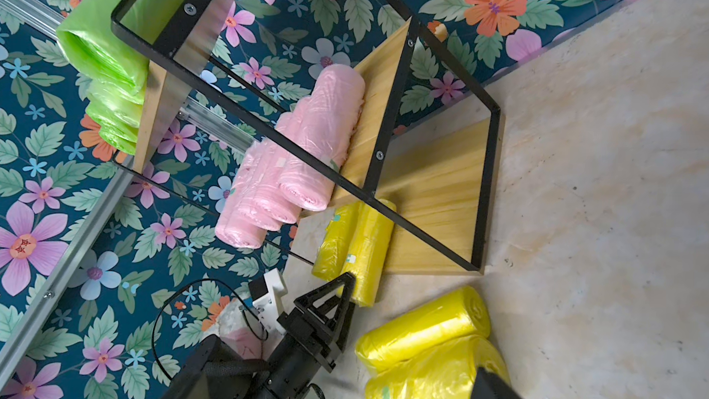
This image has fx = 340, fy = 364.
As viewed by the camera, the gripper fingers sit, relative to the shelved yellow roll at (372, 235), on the left.
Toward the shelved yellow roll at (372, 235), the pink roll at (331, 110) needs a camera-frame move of 0.055 metres right, 0.124 metres down and 0.131 metres forward.
